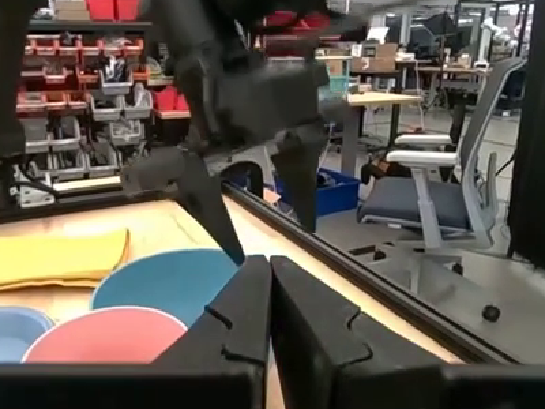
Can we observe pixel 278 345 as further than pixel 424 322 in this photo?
No

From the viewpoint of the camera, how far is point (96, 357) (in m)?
0.231

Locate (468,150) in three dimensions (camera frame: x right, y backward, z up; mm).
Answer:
(674, -1615, 189)

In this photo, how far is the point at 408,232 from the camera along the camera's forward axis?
5.896 ft

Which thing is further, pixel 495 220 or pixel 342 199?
pixel 342 199

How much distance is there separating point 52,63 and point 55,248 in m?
1.689

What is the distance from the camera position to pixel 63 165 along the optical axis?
6.561 feet

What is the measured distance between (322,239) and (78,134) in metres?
1.780

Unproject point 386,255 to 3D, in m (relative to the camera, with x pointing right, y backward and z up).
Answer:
(0.511, -2.093, -0.233)

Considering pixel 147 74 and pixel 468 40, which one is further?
pixel 468 40

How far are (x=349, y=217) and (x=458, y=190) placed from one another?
97.1 cm

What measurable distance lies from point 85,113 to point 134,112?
0.764ft

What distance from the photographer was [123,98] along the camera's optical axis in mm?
1993

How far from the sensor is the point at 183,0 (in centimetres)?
29.0

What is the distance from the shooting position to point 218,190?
0.995 feet

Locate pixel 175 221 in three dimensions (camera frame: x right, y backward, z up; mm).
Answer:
(-143, -631, -25)

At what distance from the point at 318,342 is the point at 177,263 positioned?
31.1 centimetres

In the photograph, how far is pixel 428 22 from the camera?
513.3 cm

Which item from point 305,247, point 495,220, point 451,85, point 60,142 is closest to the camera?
point 305,247

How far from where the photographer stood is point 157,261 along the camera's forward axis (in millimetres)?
354

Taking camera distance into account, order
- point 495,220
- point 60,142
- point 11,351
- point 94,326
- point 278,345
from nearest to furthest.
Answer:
point 278,345 → point 94,326 → point 11,351 → point 495,220 → point 60,142

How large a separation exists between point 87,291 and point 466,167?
1.449 metres

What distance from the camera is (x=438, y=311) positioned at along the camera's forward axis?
40.9cm
